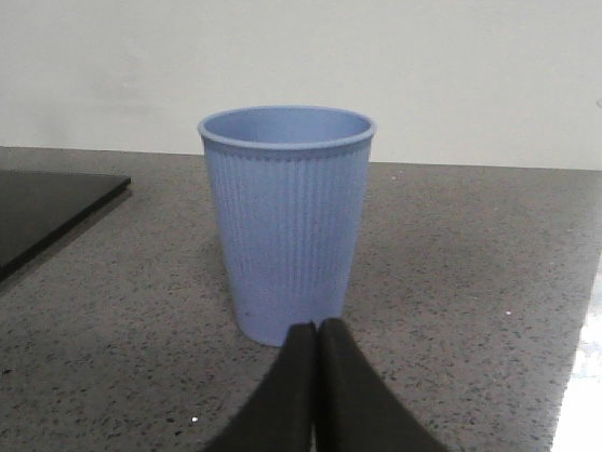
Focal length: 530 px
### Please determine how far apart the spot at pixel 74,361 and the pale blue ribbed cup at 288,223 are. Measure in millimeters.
Around 125 mm, point to point.

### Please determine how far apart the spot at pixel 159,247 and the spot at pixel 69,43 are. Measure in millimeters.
Around 305 mm, point to point.

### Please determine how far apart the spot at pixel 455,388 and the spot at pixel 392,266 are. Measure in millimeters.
Around 117 mm, point to point.

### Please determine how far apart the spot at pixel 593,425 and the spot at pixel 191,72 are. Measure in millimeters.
Around 475 mm, point to point.

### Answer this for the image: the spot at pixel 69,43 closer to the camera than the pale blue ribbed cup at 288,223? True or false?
false

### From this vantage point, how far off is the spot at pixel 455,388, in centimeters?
It's roughly 23.8 cm from the lens.

